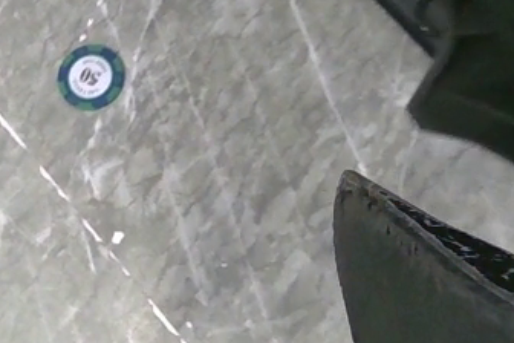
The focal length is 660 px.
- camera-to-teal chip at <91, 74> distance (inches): 15.5
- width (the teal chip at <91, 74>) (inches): 1.6
